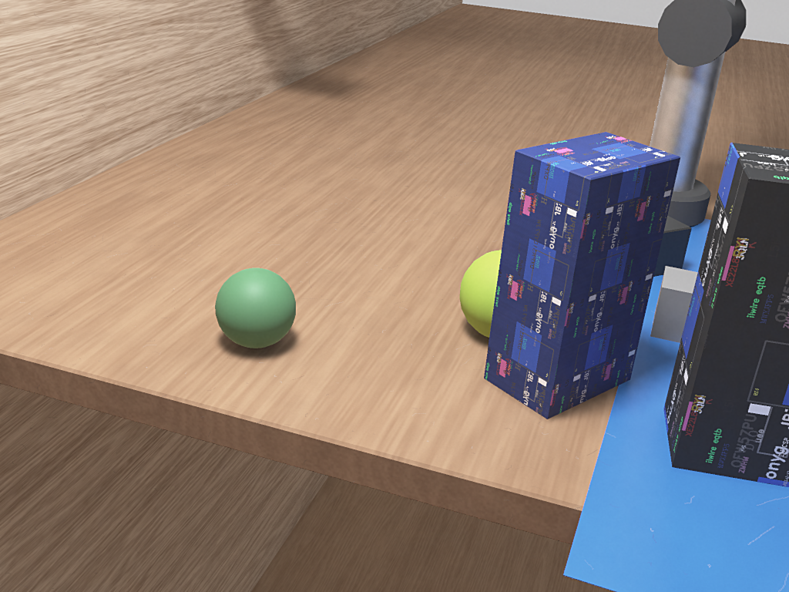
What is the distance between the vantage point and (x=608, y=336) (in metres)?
0.591

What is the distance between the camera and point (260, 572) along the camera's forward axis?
1.673 meters

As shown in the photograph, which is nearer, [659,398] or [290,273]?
[659,398]

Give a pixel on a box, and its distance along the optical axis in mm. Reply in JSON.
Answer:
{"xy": [576, 267], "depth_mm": 534}

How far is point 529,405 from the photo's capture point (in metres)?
0.593

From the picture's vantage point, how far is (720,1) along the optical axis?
81.2 centimetres

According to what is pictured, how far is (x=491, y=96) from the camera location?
4.477ft

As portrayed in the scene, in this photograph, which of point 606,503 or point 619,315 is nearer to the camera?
point 606,503

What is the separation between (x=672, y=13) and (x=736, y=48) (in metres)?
1.195

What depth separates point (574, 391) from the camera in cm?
59.1

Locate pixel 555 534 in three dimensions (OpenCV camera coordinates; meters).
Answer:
(0.095, 0.141, 0.520)

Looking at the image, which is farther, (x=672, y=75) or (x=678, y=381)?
(x=672, y=75)

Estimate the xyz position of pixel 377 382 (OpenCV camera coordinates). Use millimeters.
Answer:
(-12, 60, 610)

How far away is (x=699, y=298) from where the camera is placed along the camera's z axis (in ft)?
1.774

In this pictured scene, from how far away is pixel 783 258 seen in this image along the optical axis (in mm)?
476

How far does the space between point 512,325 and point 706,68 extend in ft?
1.390

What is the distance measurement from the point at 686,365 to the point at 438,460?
0.542 ft

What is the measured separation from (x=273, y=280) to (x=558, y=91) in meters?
0.939
